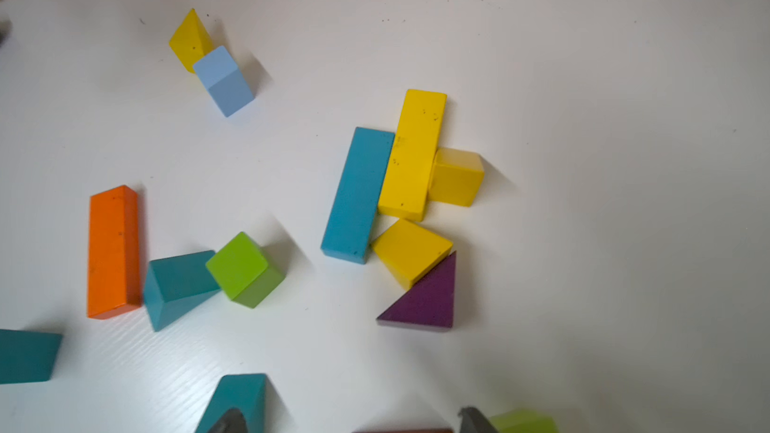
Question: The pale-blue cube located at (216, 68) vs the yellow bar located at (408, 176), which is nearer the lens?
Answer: yellow bar

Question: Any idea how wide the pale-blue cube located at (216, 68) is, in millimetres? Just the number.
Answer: 29

